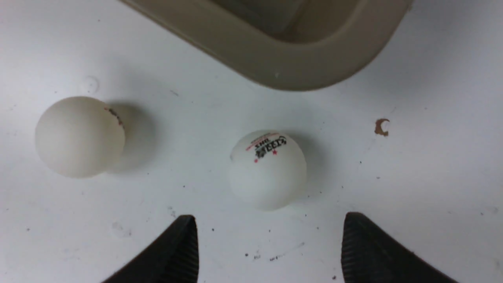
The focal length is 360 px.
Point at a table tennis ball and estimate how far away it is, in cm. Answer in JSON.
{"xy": [79, 131], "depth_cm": 16.0}
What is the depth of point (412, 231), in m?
0.205
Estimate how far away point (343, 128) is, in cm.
20.1
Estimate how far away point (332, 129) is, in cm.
20.1
